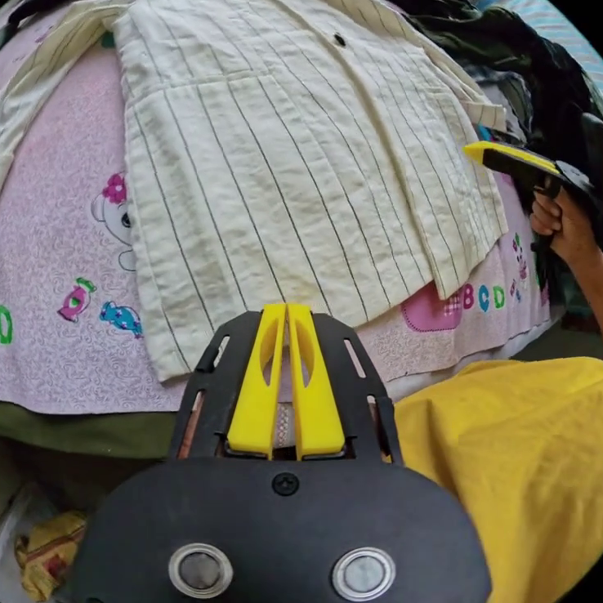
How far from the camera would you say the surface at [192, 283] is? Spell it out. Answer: one hundred thirty millimetres
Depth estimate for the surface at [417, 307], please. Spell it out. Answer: two hundred five millimetres
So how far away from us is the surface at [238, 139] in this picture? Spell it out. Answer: one hundred thirty-five millimetres
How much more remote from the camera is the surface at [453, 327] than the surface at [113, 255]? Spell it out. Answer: ninety-nine millimetres
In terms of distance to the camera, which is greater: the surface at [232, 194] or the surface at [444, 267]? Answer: the surface at [444, 267]
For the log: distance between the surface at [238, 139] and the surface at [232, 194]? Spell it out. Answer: forty-five millimetres
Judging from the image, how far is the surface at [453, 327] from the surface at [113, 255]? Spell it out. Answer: three hundred eleven millimetres
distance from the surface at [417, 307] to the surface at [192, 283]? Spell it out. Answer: one hundred ninety-three millimetres
